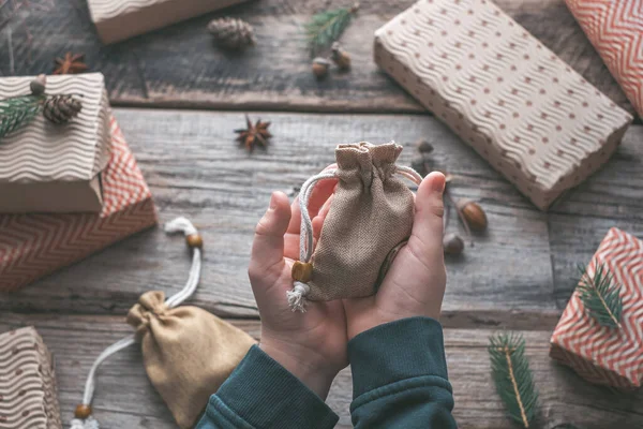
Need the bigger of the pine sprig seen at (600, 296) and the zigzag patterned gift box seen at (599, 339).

The zigzag patterned gift box

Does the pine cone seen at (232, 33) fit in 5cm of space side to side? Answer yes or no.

Yes

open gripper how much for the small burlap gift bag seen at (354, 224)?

Around 6.5cm

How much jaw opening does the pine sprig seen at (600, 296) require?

Around 2.7cm

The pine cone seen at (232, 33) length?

Around 3.9cm

